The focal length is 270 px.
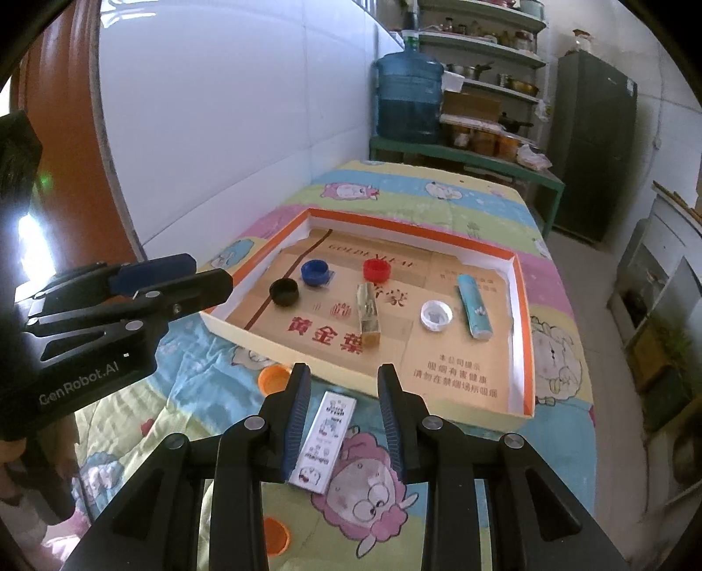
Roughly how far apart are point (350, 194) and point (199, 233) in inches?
11.62

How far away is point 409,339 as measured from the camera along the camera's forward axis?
241 millimetres

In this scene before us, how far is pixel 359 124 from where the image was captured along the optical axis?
77.9 cm

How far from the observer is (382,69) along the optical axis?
2.443 feet

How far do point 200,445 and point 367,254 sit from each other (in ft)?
0.973

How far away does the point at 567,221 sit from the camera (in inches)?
57.48

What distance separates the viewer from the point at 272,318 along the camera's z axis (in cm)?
26.3

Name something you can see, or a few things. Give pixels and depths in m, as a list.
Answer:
- cloth (438, 193): 0.515 m
- white card (322, 439): 0.169 m

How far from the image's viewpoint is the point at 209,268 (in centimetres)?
32.7

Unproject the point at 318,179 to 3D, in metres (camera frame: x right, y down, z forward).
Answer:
(-0.063, -0.282, 0.584)

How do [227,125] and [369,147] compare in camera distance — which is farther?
[369,147]

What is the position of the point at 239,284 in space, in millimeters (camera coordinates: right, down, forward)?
(-115, -17, 277)

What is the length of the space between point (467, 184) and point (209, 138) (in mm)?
573

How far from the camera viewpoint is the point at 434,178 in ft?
1.946

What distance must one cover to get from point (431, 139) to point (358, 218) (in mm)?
805

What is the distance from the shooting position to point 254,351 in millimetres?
228

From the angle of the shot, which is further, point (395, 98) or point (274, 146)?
point (395, 98)

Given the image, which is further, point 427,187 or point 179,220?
point 427,187
